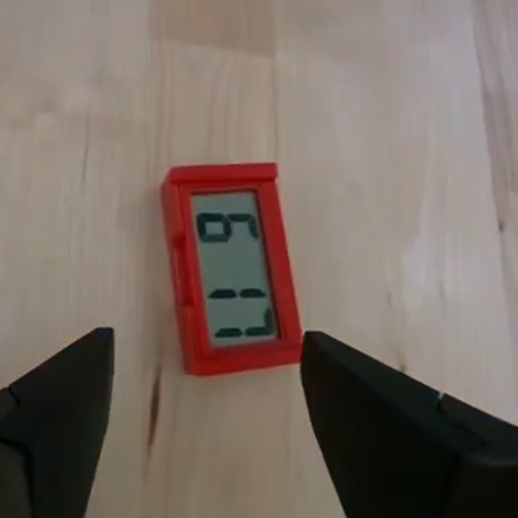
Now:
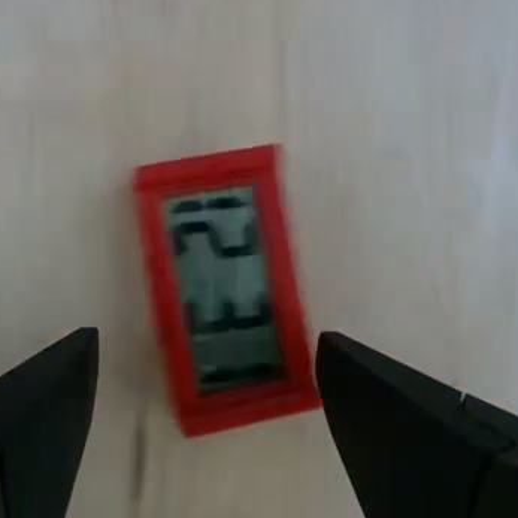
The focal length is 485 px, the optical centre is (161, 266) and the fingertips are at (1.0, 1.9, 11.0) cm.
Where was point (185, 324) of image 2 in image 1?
[203, 289]
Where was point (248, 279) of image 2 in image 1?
[251, 261]
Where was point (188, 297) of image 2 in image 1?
[206, 271]
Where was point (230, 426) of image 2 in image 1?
[232, 370]
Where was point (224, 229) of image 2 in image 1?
[235, 221]
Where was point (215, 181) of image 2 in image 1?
[230, 184]
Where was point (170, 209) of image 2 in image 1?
[196, 202]
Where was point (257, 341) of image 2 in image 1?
[256, 308]
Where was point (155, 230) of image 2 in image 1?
[184, 216]
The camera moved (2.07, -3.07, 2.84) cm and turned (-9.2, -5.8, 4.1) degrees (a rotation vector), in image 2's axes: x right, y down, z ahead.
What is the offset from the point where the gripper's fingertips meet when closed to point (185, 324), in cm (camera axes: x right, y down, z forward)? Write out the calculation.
Match in image 1: (203, 289)
Lens distortion: small
Without the rotation = (203, 289) rotated by (9.2, 5.8, -4.1) degrees = (252, 206)
Parallax in y = 206 − 324 = -118 px
Pixels from centre = 206 − 266 = -60 px
Depth = (focal length × move down − pixels from centre × move ahead) ÷ parallax = (485 × (-3.07) − (-60) × 2.84) ÷ (-118) = (-1488.95 − (-170.4)) ÷ (-118) = -1318.55 ÷ (-118) = 11.2 cm
Right of the camera = (x − centre x) × depth ÷ focal length = (185 − 161) × 11.2 ÷ 485 = 0.6 cm
Down from the camera = (y − centre y) × depth ÷ focal length = (324 − 266) × 11.2 ÷ 485 = 1.3 cm
From the fingertips = (right, down, depth) − fingertips = (0.6, 1.3, 11.2) − (1.0, 1.9, 11.0) = (-0.4, -0.6, 0.2) cm
Between the fingers? yes
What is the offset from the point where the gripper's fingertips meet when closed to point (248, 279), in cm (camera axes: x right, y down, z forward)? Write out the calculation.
Match in image 1: (251, 261)
Lens distortion: small
Without the rotation = (251, 261) rotated by (9.2, 5.8, -4.1) degrees = (301, 173)
Parallax in y = 173 − 279 = -106 px
Pixels from centre = 173 − 266 = -93 px
Depth = (focal length × move down − pixels from centre × move ahead) ÷ parallax = (485 × (-3.07) − (-93) × 2.84) ÷ (-106) = (-1488.95 − (-264.12)) ÷ (-106) = -1224.83 ÷ (-106) = 11.6 cm
Right of the camera = (x − centre x) × depth ÷ focal length = (248 − 161) × 11.6 ÷ 485 = 2.1 cm
Down from the camera = (y − centre y) × depth ÷ focal length = (279 − 266) × 11.6 ÷ 485 = 0.3 cm
From the fingertips = (right, down, depth) − fingertips = (2.1, 0.3, 11.6) − (1.0, 1.9, 11.0) = (1.1, -1.6, 0.6) cm
Between the fingers? maybe
